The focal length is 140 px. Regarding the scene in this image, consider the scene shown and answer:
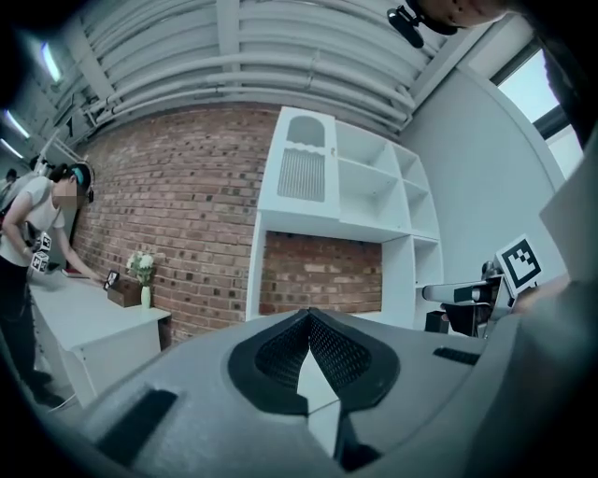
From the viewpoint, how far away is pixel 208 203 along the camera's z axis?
2.411 ft

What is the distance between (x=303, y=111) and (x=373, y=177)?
0.527 metres

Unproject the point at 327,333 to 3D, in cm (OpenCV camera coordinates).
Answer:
(1.6, 6.2, 8.1)

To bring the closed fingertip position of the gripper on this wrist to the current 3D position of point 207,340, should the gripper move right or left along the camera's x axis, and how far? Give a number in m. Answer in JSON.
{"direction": "left", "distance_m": 0.060}

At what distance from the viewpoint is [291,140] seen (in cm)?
55.6

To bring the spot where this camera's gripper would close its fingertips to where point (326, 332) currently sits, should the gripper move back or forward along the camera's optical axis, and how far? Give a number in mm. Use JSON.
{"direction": "back", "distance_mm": 28}

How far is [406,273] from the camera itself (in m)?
0.589

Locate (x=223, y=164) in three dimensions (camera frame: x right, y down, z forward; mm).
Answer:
(-521, -487, 800)

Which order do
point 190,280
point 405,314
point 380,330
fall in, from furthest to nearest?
1. point 190,280
2. point 405,314
3. point 380,330

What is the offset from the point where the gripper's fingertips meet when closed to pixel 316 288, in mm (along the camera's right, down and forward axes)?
(66, 225, 640)

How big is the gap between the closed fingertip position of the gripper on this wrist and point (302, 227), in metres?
0.523

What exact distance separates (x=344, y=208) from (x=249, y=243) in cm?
58.1

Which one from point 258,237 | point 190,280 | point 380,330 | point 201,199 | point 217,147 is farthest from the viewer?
point 217,147

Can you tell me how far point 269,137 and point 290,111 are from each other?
37.4 cm

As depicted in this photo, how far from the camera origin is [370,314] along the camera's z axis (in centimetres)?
70.9

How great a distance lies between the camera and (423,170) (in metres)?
0.755

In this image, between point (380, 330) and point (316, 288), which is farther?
point (316, 288)

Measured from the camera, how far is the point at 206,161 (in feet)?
2.565

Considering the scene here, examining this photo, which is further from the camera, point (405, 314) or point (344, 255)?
point (344, 255)

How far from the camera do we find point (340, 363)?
0.066 meters

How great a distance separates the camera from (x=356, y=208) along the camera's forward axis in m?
0.833

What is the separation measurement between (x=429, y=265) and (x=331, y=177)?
77.7 cm

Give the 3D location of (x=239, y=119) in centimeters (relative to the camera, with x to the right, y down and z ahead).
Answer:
(-52.2, -98.2, 90.8)

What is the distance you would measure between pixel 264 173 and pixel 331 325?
0.533 meters

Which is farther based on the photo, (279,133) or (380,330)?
(279,133)

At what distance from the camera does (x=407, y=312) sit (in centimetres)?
53.3

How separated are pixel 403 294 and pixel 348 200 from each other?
0.609m
